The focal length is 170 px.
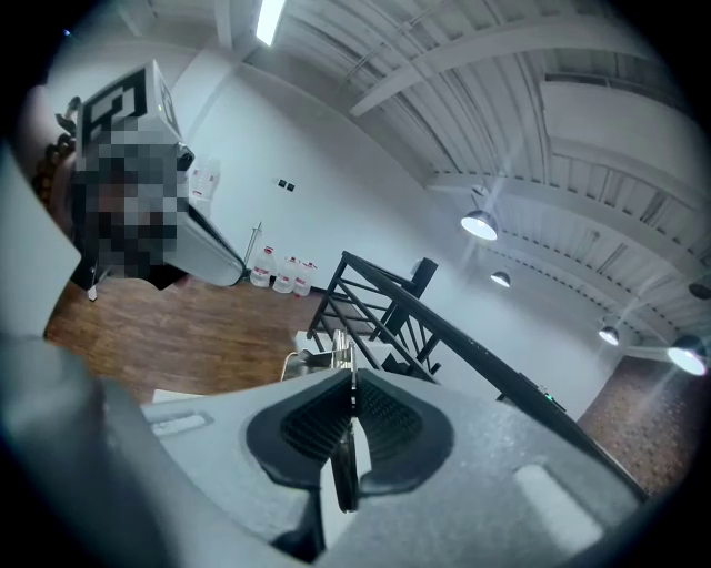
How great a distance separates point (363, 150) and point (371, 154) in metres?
0.150

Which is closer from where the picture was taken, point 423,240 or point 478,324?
point 423,240

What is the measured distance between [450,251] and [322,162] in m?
3.938

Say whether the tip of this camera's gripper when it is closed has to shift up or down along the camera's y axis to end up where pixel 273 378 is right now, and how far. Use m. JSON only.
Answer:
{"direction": "down", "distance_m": 0.646}

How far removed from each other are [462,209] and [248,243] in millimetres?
4526

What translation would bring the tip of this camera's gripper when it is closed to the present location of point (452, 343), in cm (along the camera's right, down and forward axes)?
(37.2, 15.9, 47.0)

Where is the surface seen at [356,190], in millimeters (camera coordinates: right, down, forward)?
(-15, -1537, 2430)

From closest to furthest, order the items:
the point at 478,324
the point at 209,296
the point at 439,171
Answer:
the point at 209,296, the point at 439,171, the point at 478,324

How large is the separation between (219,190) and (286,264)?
4.425ft

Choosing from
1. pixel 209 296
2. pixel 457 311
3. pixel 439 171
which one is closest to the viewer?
pixel 209 296

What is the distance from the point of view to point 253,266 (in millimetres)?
2144

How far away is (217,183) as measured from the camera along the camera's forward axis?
1556mm

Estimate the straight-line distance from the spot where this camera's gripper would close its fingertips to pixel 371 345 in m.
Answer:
2.019

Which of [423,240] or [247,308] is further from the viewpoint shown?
[423,240]

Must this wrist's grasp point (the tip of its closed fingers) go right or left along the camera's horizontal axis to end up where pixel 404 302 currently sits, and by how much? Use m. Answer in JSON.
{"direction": "right", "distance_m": 0.238}

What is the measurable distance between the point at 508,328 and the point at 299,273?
5.893 m

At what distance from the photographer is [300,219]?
227.7cm

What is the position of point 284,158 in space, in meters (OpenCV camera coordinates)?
(-0.948, -1.715, 1.800)

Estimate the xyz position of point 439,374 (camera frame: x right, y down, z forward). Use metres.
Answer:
(2.713, 2.857, 4.889)

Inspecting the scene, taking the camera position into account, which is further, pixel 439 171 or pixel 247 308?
pixel 439 171

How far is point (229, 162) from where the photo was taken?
150.9 cm

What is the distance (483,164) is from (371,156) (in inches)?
67.75

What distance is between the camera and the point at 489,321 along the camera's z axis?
456.1 cm

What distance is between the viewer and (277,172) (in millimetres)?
1853

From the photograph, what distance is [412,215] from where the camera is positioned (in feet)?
10.320

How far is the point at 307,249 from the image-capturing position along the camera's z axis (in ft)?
8.236

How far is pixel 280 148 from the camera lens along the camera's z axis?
1.706 meters
